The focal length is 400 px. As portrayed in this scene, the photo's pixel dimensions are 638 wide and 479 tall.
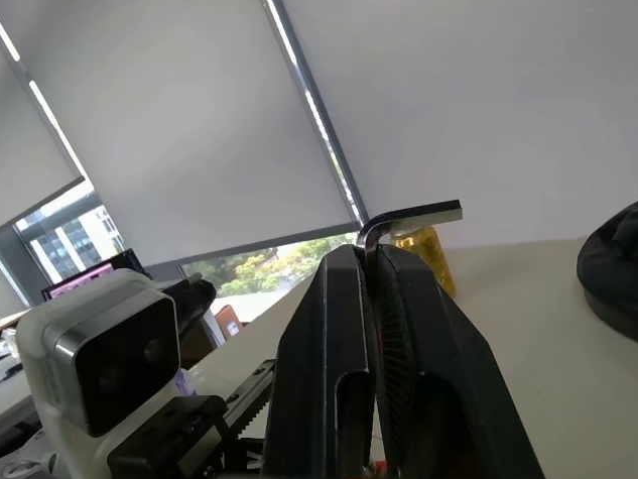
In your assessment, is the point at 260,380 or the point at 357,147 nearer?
the point at 260,380

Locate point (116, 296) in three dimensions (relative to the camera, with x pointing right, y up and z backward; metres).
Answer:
(-0.070, -0.020, -0.137)

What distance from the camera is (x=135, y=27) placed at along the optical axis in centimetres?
104.5

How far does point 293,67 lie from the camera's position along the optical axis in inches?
33.49

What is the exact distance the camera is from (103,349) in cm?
12.6

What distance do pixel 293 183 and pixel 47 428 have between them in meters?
0.91

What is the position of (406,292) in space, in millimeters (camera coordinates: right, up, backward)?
(16, -10, -72)

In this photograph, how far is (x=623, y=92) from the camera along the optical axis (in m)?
0.55

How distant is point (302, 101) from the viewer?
2.905 ft

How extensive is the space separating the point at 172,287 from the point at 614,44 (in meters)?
0.63

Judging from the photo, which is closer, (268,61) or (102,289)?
(102,289)

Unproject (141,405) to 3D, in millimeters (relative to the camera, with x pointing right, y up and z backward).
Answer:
(-65, -61, -145)

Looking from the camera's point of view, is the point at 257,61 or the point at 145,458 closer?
the point at 145,458

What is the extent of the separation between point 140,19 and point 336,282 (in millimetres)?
1199

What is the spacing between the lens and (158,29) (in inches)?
39.47

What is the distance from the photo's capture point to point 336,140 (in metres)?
0.90

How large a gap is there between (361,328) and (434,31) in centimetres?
71.0

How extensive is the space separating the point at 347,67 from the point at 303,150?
0.22 meters

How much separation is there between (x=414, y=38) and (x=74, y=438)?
2.385 feet

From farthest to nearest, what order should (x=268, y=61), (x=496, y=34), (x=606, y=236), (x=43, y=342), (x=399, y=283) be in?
(x=268, y=61)
(x=496, y=34)
(x=606, y=236)
(x=43, y=342)
(x=399, y=283)

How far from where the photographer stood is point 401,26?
2.231 ft

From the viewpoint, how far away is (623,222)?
0.37 meters

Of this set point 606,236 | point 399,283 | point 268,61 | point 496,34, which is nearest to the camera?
point 399,283
